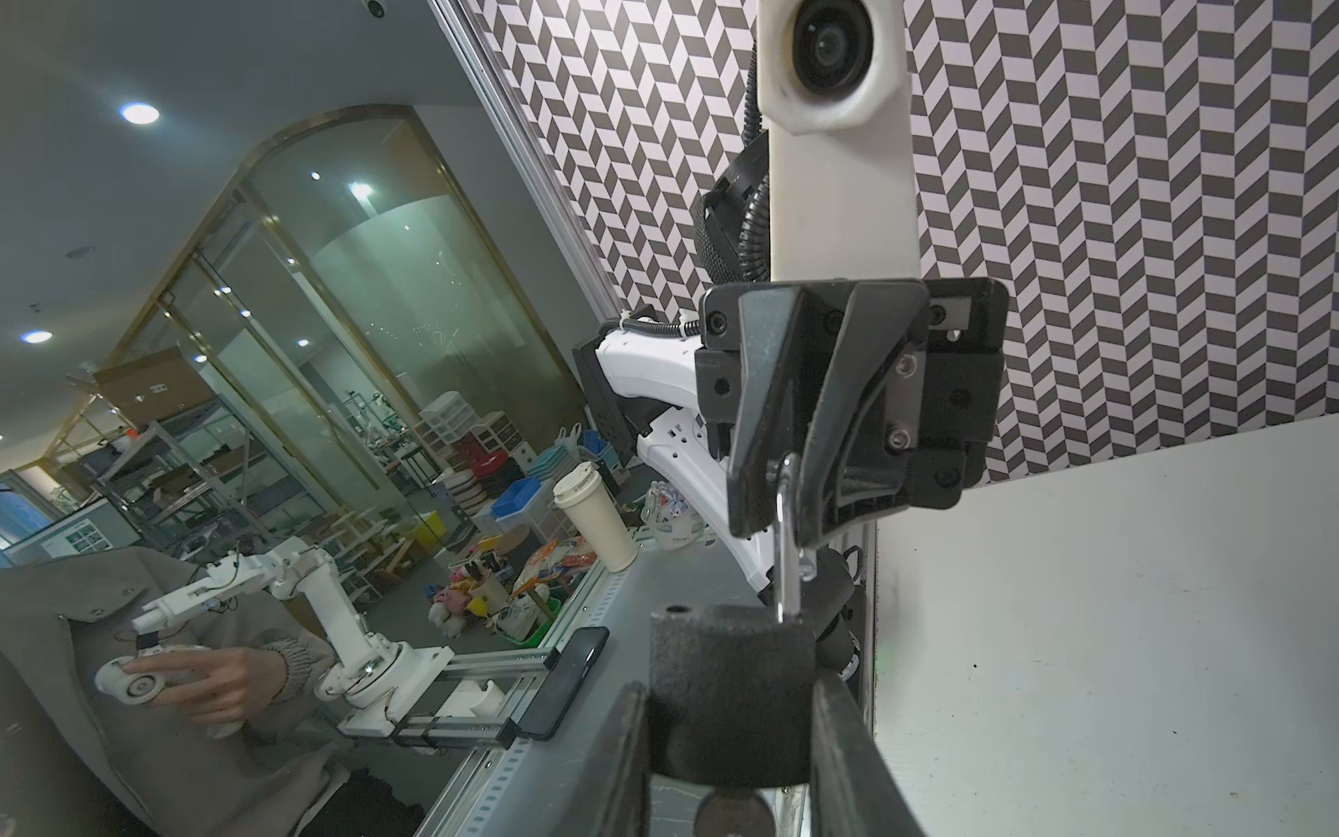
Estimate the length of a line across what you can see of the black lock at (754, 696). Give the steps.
Physical span: about 3.0 cm
Edges: (649, 694), (811, 698)
Span in the image = sqrt((811 - 649)^2 + (698 - 694)^2) = 162 px
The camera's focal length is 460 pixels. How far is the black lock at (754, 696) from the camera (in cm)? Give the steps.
Depth = focal length * physical span / span in the image = 460 * 3.0 / 162 = 8.5 cm
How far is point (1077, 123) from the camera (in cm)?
48.3
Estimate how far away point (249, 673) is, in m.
0.642
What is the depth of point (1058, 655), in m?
0.421
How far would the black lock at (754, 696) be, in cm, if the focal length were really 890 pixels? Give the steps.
Depth = focal length * physical span / span in the image = 890 * 3.0 / 162 = 16.5 cm
